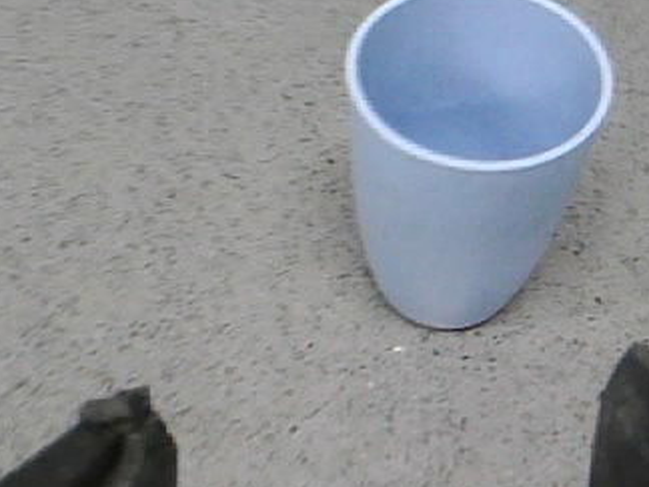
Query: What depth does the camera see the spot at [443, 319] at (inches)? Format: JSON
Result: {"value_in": 13.6}
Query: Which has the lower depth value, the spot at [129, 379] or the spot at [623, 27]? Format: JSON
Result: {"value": "spot at [129, 379]"}
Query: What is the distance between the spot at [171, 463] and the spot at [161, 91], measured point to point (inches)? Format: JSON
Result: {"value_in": 13.3}
